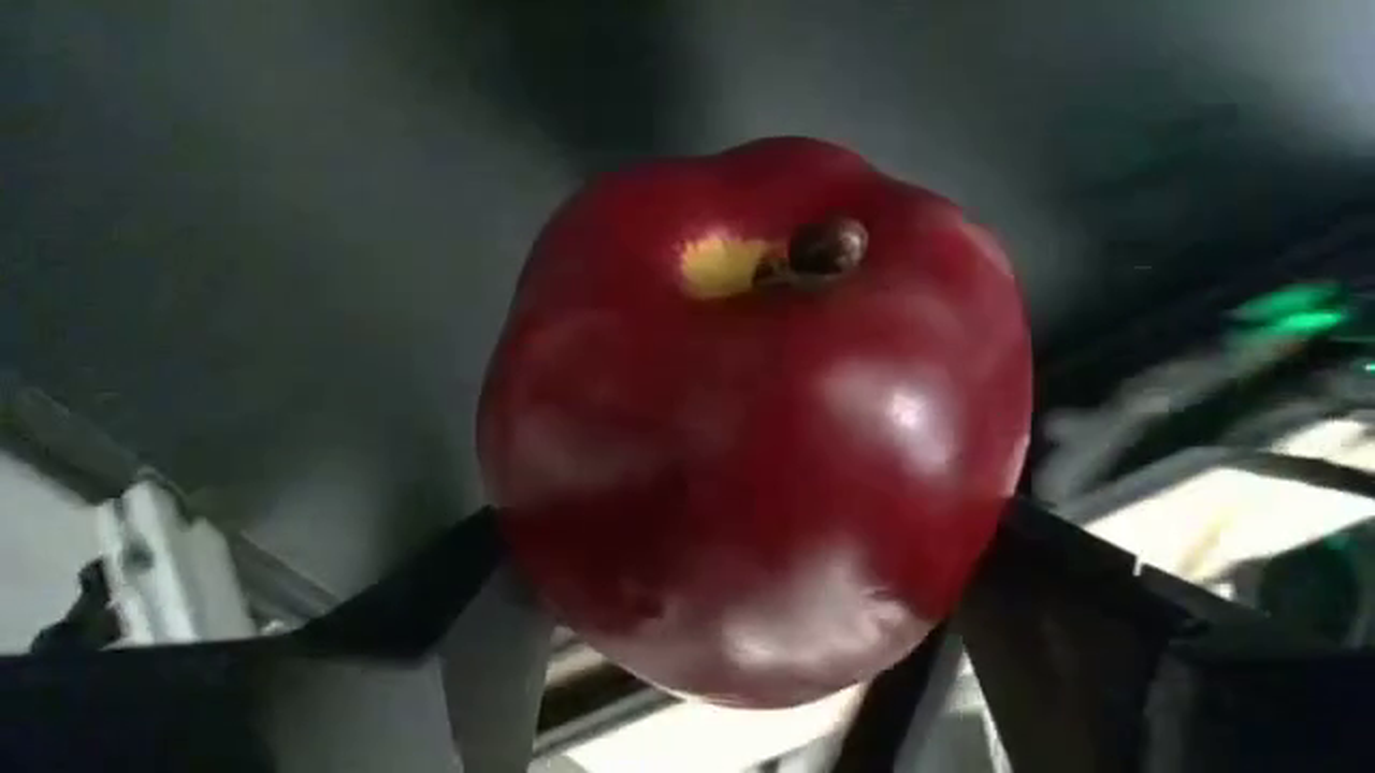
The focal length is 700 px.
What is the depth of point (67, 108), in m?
0.139
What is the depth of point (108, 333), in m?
0.168
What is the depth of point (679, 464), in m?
0.068
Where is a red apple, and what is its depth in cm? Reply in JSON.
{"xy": [753, 409], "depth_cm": 6.7}
